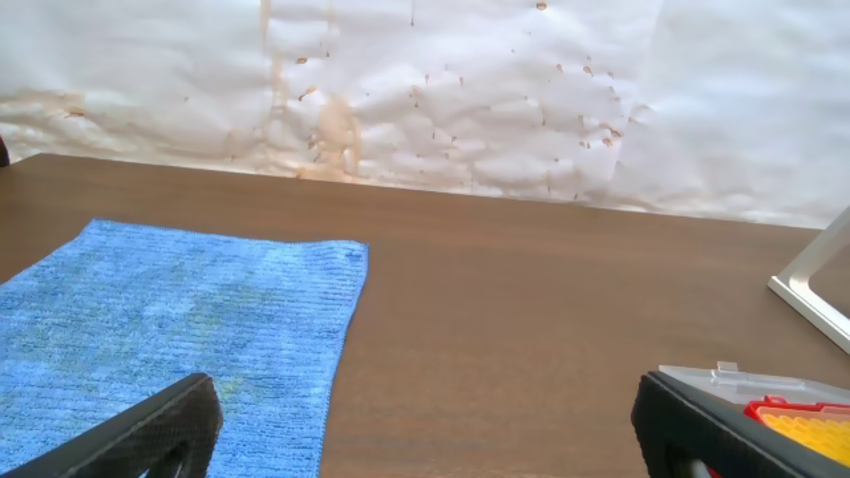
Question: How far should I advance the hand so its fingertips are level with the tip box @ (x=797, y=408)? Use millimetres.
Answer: 143

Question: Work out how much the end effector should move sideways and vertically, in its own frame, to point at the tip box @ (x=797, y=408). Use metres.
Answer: right 0.238, down 0.146

